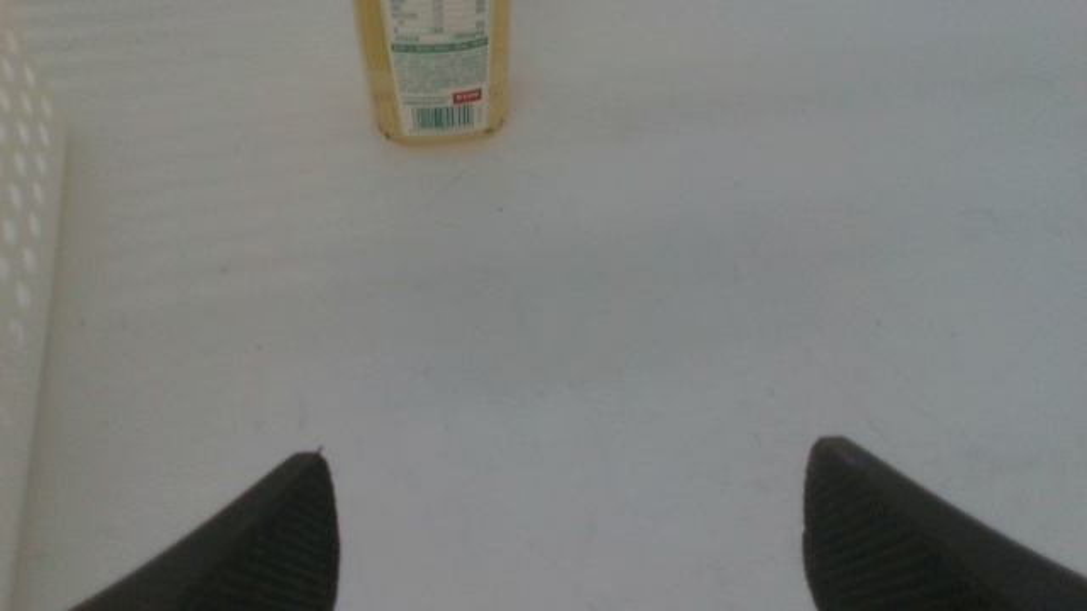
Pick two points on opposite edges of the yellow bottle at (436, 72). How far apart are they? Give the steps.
True size ~ 5.6 cm
Opposite edges: (367, 72), (508, 72)
Size in pixels = 508 - 367 = 141 px
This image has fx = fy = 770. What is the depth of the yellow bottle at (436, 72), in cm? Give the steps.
Depth = focal length * true size / size in pixels = 770 * 5.6 / 141 = 30.6 cm
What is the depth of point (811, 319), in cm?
30.7
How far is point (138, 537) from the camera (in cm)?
24.6
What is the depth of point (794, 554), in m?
0.256
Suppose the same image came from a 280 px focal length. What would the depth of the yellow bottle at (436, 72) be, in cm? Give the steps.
Depth = focal length * true size / size in pixels = 280 * 5.6 / 141 = 11.1 cm
